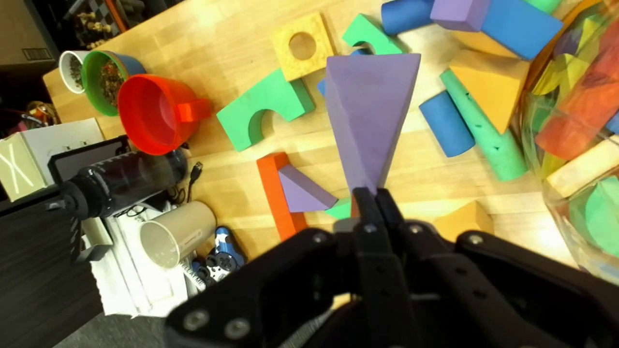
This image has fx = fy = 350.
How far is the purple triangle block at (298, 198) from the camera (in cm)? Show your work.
True size ≈ 6.2 cm
Opposite edges: (289, 211), (311, 180)
Size in pixels = √((311 − 289)² + (211 − 180)²) = 38 px
Depth = focal length × true size ÷ size in pixels = 350 × 6.2 ÷ 38 = 57.1 cm
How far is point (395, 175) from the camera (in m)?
0.525
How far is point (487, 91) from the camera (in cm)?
38.4
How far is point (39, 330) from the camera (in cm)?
100.5
